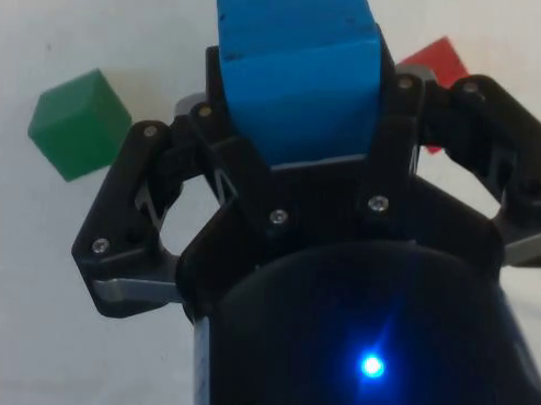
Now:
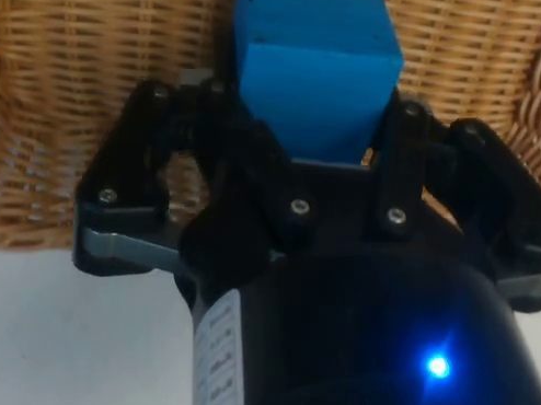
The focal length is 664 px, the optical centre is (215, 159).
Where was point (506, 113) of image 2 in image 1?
out of view
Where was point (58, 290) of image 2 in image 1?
out of view
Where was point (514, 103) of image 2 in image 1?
out of view
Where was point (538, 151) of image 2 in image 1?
out of view
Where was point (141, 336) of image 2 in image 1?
out of view
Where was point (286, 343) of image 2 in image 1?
on the gripper
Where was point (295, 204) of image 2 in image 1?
moved
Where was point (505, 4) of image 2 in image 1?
out of view
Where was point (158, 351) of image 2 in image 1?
out of view
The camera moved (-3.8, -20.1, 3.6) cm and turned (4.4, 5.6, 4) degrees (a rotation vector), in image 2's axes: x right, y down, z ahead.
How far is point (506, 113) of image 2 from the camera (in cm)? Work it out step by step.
Match in image 1: out of view, so can't triangulate
Depth by eye ≈ 31.3 cm
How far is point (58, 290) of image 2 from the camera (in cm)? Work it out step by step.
Match in image 1: out of view, so can't triangulate
Depth by eye ≈ 36.2 cm
